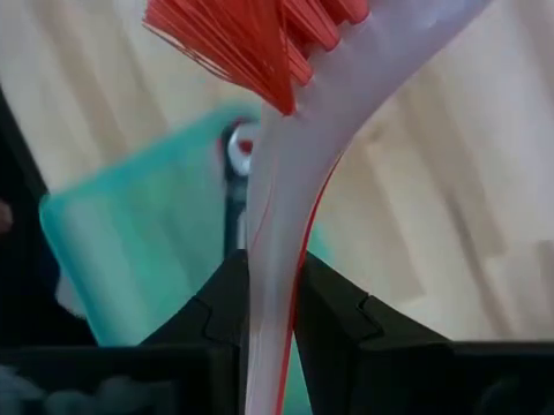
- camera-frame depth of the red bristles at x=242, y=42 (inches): 3.4
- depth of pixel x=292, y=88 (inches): 3.6
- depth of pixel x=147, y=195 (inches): 12.4
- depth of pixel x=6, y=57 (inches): 12.4
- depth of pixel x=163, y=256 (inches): 12.8
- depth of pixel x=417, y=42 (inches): 3.5
